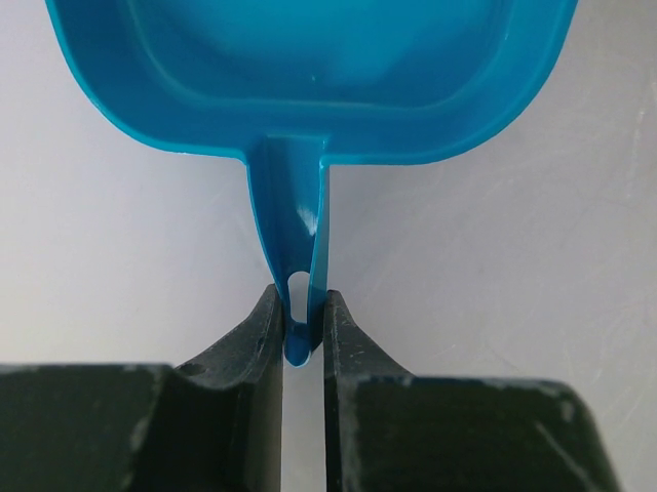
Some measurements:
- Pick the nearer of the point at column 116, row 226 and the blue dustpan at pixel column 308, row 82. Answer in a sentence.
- The nearer to the camera, of the point at column 116, row 226 and the blue dustpan at pixel column 308, row 82, is the blue dustpan at pixel column 308, row 82.
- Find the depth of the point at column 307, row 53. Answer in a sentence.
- The camera is separated from the point at column 307, row 53 by 4.6 in.
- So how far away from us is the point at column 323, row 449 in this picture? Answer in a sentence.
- The camera sees the point at column 323, row 449 at a depth of 6.3 in.
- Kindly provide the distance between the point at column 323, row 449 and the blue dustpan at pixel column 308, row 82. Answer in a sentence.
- As the crow flies, the point at column 323, row 449 to the blue dustpan at pixel column 308, row 82 is 5.4 in.
